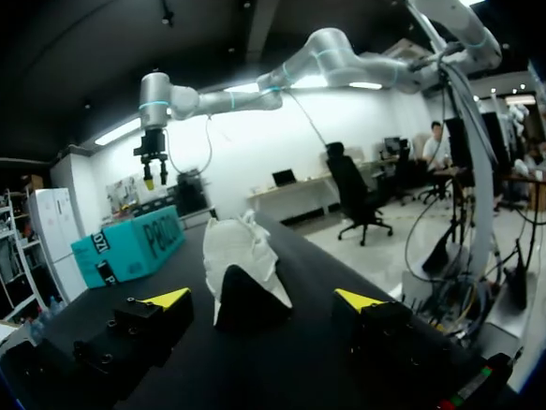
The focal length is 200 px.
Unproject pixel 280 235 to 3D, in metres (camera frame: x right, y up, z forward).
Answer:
(0.020, -0.080, 0.516)

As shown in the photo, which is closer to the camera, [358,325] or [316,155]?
[358,325]

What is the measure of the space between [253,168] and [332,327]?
3.148 m

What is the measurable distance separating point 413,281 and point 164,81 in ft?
4.168

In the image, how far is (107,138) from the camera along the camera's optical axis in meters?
2.336

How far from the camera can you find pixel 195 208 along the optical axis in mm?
2745

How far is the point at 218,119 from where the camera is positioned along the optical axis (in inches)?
120.45

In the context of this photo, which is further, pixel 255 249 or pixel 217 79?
pixel 217 79

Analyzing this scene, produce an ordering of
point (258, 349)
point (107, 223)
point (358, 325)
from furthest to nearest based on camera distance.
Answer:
point (107, 223) > point (258, 349) > point (358, 325)

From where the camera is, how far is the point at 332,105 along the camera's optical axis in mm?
3465

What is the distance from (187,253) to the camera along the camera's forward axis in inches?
22.11

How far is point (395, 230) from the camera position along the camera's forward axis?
199.4 cm

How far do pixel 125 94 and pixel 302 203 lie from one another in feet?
11.977

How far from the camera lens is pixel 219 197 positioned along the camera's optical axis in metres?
3.115

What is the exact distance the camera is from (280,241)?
0.459 meters

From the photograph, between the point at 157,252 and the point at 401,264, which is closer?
the point at 157,252

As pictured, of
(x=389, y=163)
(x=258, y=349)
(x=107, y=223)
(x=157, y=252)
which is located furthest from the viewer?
(x=389, y=163)

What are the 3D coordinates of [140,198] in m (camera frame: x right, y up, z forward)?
(-2.124, 0.128, 2.687)

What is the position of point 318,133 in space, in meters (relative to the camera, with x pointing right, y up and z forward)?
(0.819, 1.275, 3.295)

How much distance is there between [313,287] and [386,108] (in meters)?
5.039

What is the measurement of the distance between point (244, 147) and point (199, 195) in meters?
1.101

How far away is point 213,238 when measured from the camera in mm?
182

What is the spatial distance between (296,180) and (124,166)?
121.31 inches
